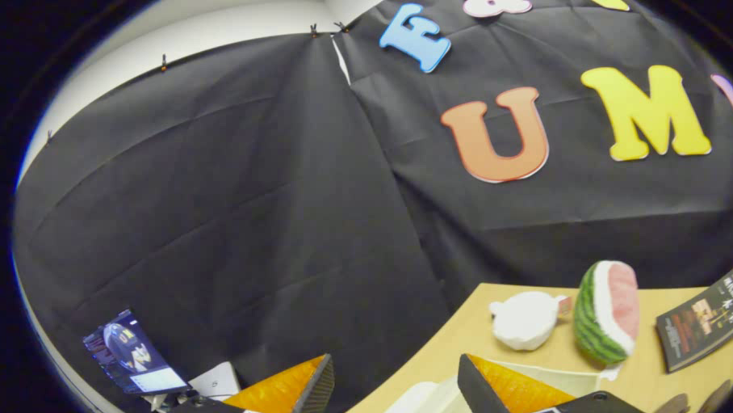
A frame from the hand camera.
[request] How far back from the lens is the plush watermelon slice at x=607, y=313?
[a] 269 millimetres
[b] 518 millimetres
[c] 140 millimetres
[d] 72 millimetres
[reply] [a] 269 millimetres
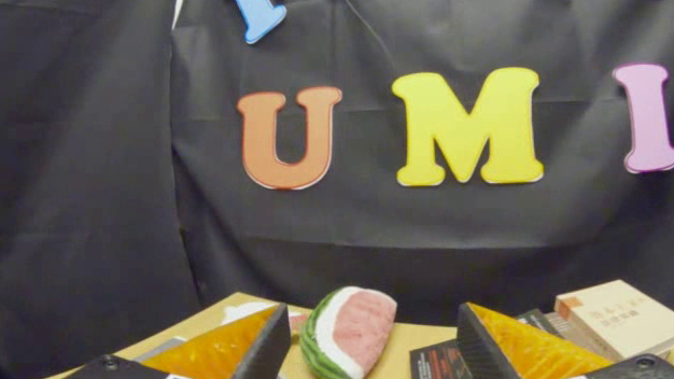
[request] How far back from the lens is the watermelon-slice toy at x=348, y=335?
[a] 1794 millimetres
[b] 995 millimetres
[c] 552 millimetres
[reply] [c] 552 millimetres
